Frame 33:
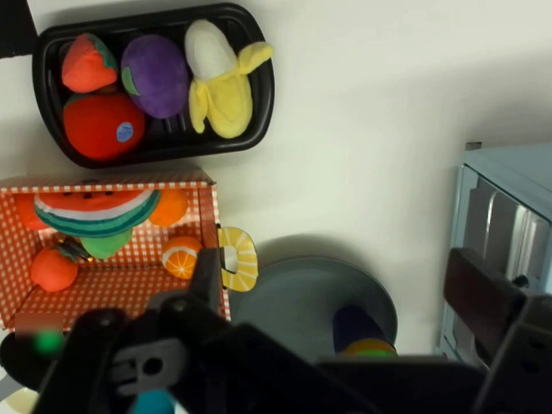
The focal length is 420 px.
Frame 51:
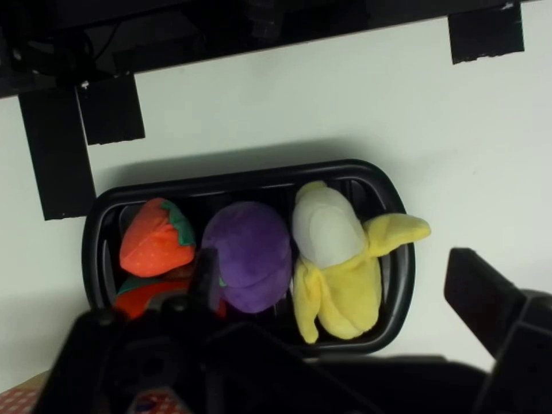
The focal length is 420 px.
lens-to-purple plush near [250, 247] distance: 0.282 m
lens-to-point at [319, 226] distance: 0.279 m
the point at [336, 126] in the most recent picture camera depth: 0.334 m
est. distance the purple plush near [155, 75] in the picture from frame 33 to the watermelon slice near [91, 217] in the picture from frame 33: 0.162 m
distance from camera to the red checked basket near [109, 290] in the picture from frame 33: 0.525 m
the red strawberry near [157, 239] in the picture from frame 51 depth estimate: 0.292 m
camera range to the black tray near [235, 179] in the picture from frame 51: 0.314 m
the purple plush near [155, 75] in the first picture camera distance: 0.402 m
